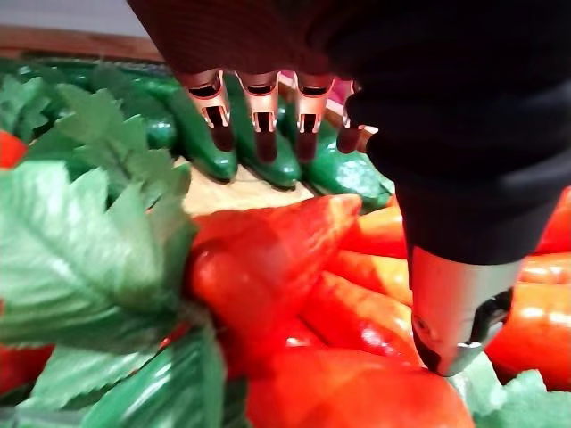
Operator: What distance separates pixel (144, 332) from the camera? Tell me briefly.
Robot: That's 2.8 inches.
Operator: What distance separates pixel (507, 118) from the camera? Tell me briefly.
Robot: That's 1.8 inches.
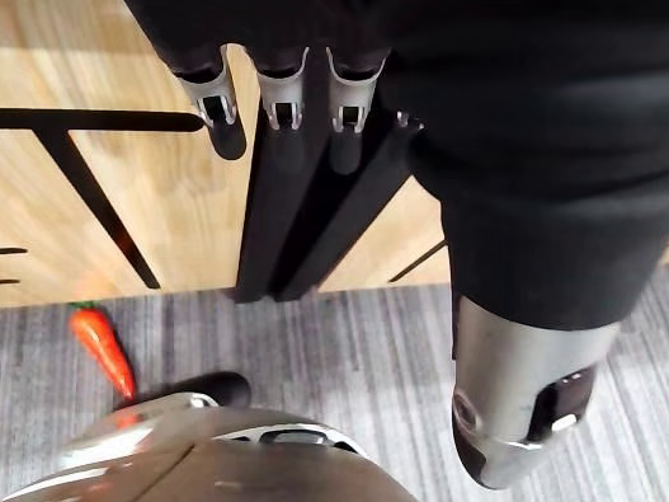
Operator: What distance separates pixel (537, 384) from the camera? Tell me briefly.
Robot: That's 2.6 inches.
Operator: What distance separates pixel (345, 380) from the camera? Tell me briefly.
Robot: That's 27.5 inches.
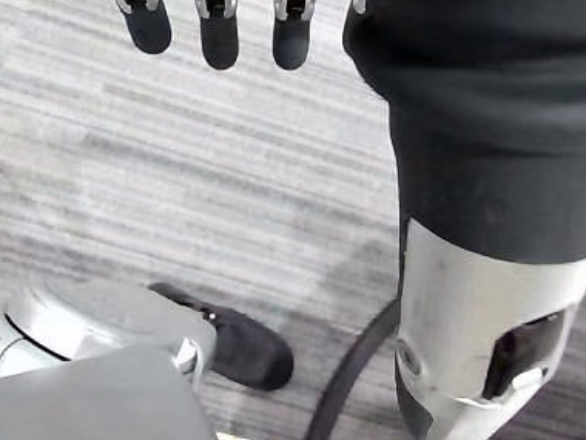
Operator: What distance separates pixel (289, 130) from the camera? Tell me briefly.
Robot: That's 22.5 inches.
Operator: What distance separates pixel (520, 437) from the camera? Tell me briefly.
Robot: That's 22.6 inches.
